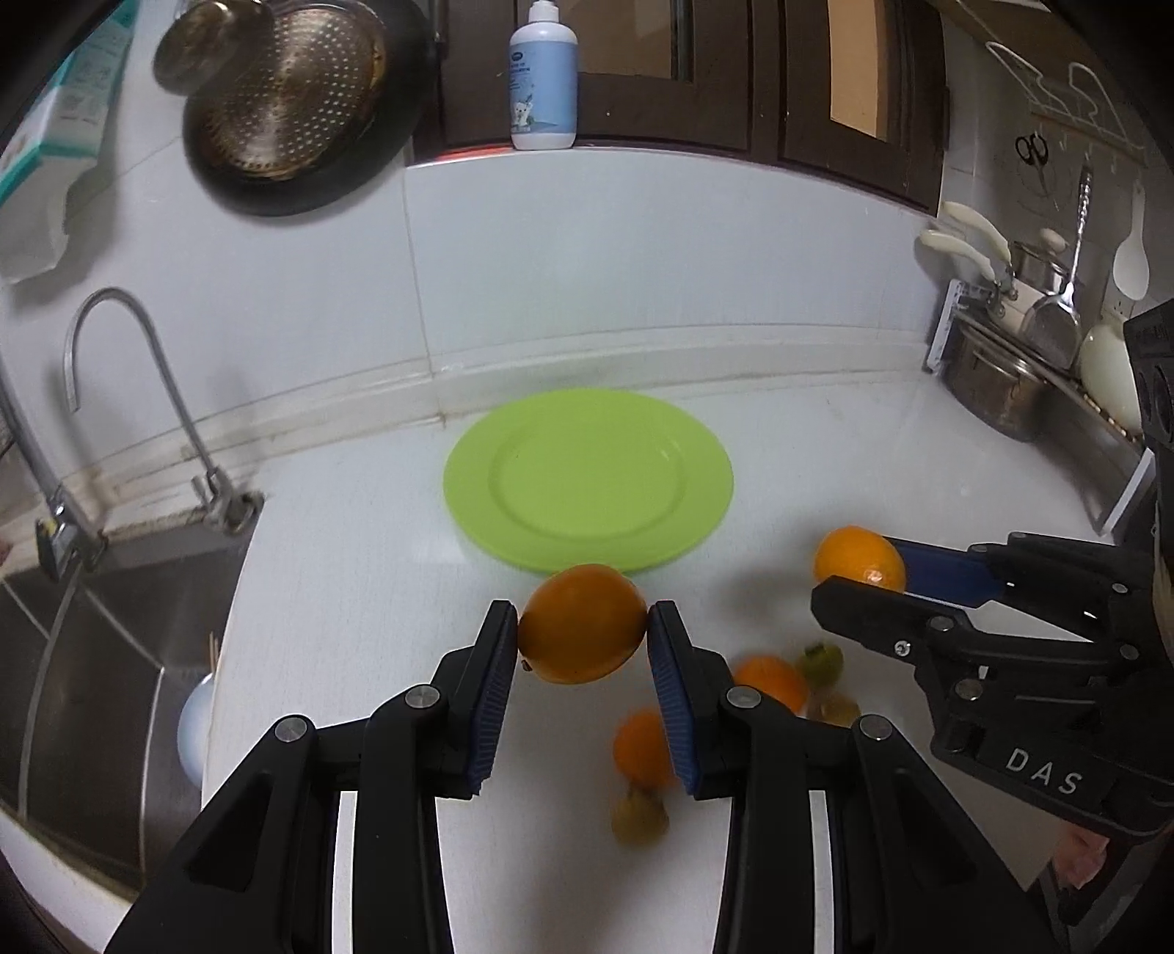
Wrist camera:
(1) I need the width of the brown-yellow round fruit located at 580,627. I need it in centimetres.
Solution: 3.5
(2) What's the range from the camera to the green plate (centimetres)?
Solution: 34.4
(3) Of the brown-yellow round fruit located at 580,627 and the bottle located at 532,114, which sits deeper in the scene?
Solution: bottle
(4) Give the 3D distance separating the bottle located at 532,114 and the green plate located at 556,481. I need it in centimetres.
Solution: 31.9
